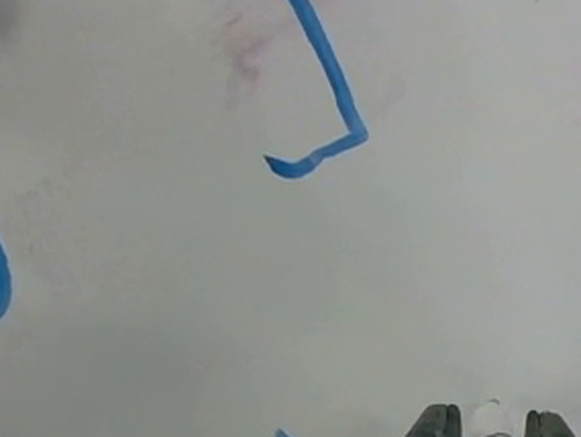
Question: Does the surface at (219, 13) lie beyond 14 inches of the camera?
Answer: no

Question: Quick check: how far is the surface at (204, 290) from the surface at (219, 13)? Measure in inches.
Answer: The straight-line distance between the surface at (204, 290) and the surface at (219, 13) is 1.9 inches.

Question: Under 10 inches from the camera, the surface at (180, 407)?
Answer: yes

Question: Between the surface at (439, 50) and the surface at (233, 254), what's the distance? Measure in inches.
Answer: A string stretched from the surface at (439, 50) to the surface at (233, 254) would measure 2.1 inches.

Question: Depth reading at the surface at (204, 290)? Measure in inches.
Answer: The picture puts the surface at (204, 290) at a depth of 6.6 inches.

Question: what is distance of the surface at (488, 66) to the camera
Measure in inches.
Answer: From the lens, the surface at (488, 66) is about 6.6 inches away.

